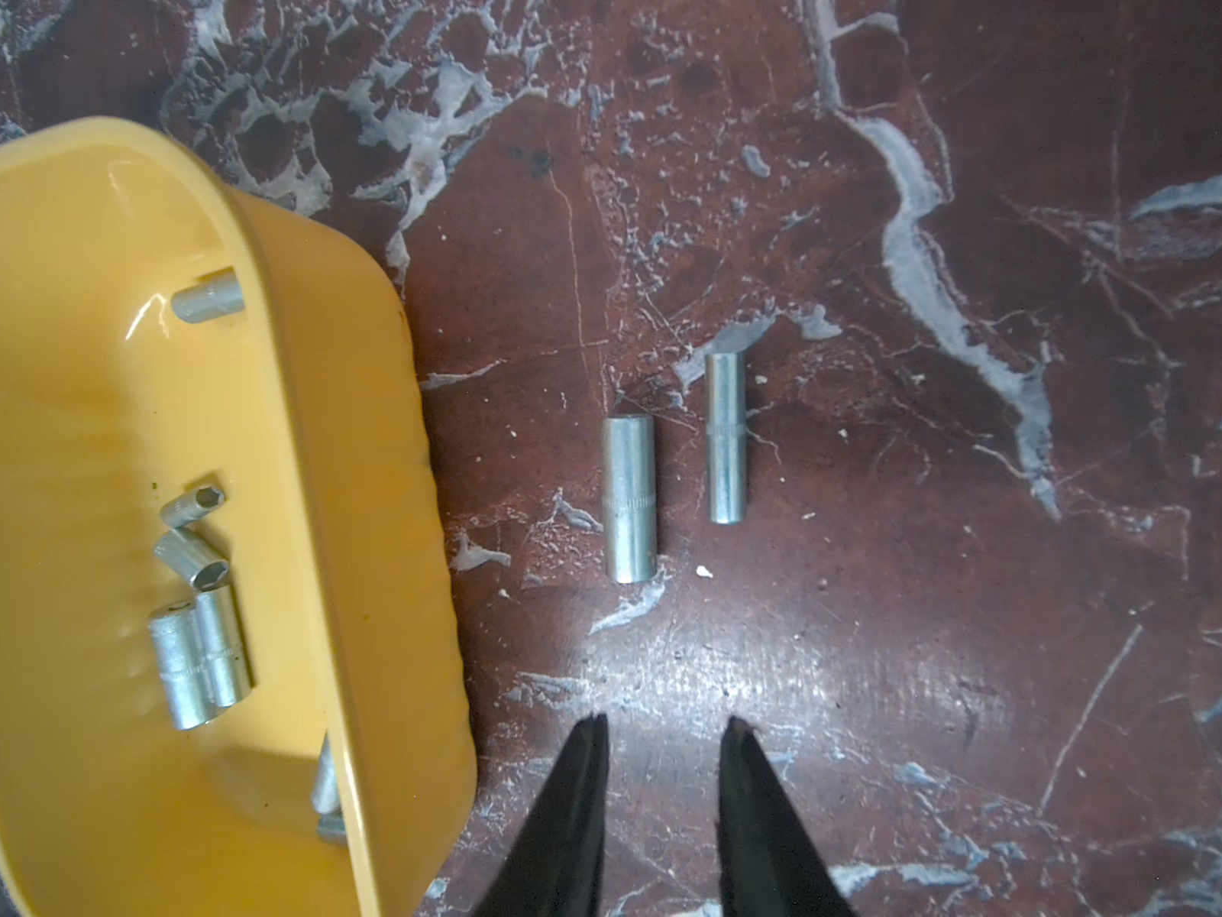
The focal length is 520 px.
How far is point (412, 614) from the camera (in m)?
0.16
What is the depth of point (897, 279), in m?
0.14
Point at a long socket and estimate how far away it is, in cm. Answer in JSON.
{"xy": [219, 628], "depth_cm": 21.3}
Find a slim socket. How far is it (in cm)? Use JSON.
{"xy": [626, 431], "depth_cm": 15.4}
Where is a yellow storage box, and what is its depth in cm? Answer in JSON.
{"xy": [101, 403], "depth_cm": 20.6}
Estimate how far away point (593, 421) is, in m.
0.17
